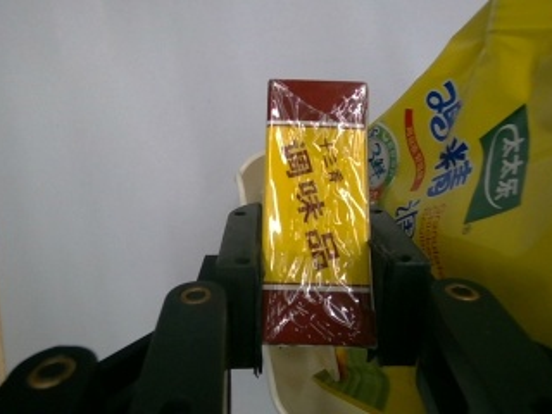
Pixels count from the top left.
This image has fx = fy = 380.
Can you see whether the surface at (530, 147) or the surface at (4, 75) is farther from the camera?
the surface at (4, 75)
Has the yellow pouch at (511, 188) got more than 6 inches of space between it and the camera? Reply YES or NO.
NO
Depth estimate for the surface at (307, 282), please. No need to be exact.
3 inches
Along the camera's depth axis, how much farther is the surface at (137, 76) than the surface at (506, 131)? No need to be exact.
6 inches
